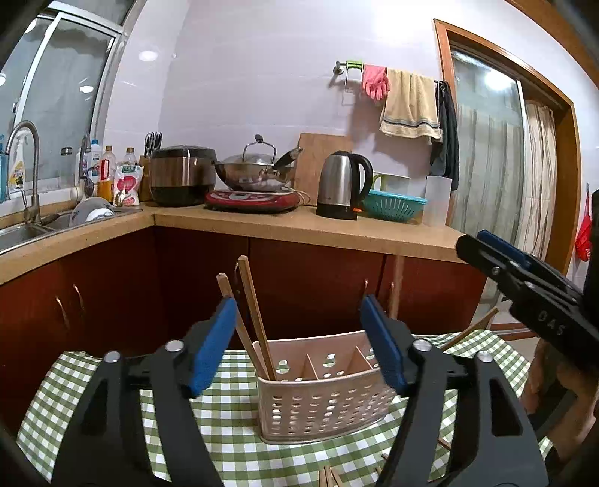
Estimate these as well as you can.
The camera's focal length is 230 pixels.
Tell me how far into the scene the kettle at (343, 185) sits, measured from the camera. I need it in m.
0.745m, roughly.
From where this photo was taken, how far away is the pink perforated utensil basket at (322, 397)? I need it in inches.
Close to 7.4in.
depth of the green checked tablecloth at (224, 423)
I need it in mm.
230mm.
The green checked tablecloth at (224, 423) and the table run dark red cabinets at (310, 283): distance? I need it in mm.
Approximately 435mm.
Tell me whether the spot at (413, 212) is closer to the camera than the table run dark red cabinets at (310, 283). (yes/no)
No.
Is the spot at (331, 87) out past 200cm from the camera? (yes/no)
No.
